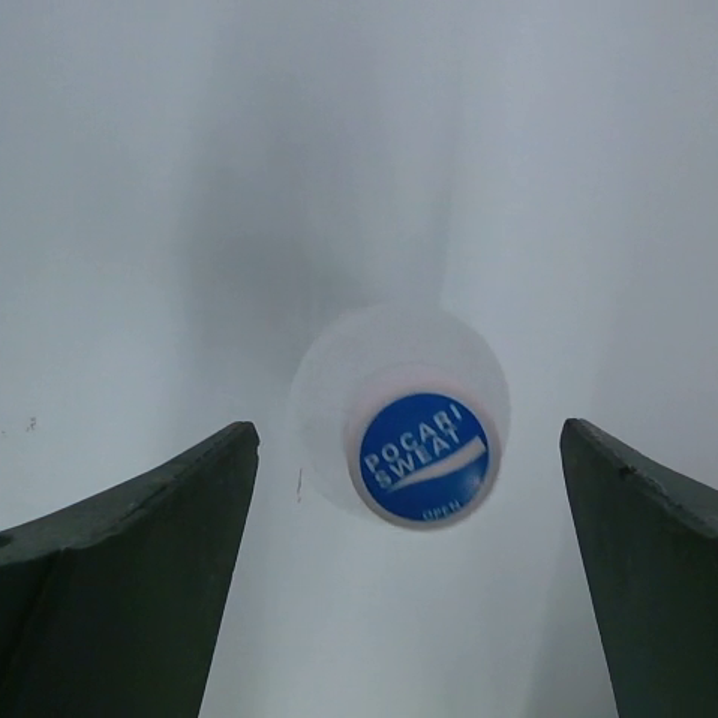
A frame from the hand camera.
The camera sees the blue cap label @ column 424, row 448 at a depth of 10.9 cm.
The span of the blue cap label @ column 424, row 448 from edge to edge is 2.4 cm.
